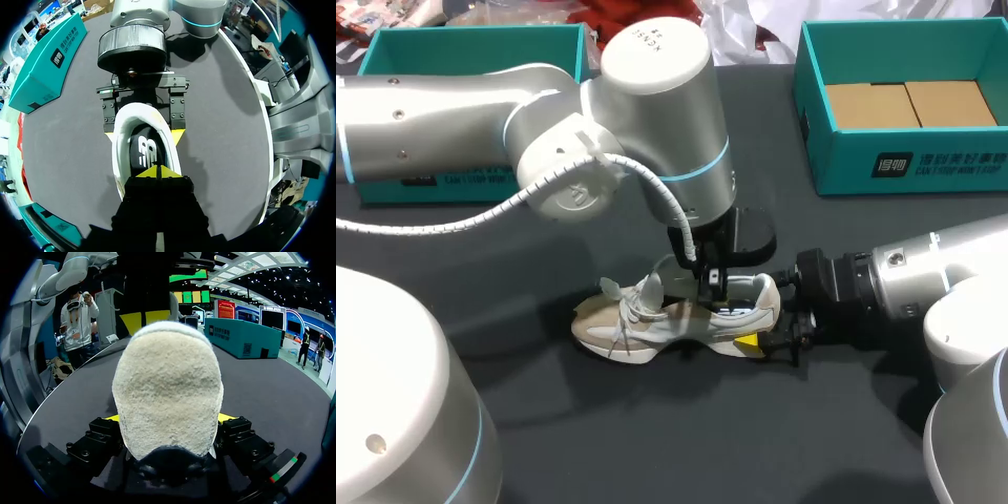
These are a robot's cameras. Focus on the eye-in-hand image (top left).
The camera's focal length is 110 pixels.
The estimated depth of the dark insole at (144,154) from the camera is 15.5cm.
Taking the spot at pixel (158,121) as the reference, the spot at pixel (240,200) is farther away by 7.9cm.
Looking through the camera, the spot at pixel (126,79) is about 13.9cm away.
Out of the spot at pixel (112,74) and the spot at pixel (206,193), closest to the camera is the spot at pixel (206,193).
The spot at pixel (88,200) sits 16.8cm from the camera.
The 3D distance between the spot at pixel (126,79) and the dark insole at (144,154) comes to 10.9cm.
